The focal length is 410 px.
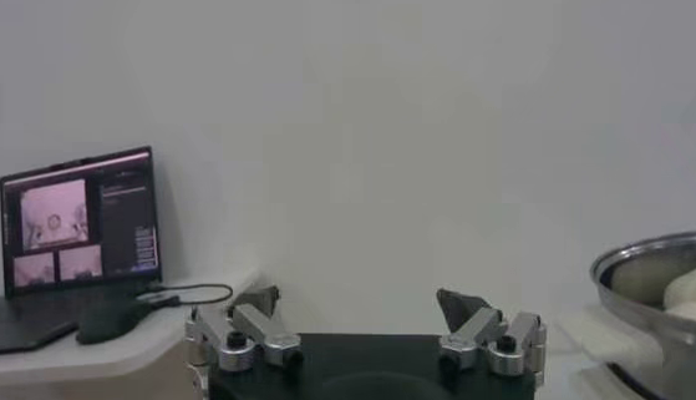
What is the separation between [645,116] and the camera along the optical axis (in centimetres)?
62.8

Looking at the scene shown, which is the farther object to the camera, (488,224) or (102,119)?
(102,119)

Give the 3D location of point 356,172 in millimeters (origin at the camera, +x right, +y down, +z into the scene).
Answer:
(15, -49, 728)

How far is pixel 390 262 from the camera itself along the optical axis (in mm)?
720

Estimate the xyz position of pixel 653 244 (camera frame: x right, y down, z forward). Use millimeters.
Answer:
(335, 49, 449)

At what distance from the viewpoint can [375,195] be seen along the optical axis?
28.43 inches

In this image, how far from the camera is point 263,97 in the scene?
759 mm

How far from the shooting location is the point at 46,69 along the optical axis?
860 millimetres

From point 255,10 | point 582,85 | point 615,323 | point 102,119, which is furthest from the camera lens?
point 102,119

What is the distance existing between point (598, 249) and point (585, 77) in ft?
0.90

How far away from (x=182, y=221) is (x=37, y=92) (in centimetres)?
44.3

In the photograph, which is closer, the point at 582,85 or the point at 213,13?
the point at 582,85

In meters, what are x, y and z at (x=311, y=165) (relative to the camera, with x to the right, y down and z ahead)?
(-0.066, -0.063, 0.744)

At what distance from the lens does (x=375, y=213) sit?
2.372 feet

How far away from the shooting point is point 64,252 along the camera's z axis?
2.688ft

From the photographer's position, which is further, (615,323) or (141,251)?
(141,251)

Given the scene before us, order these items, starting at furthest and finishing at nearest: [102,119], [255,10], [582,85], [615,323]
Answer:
1. [102,119]
2. [255,10]
3. [582,85]
4. [615,323]

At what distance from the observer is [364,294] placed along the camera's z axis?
73.1 cm

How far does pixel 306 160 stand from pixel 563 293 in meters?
0.49

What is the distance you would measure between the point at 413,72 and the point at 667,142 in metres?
0.41

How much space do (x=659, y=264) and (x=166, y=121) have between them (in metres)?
0.82

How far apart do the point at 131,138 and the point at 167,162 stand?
9.7 centimetres

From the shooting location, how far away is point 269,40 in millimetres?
752
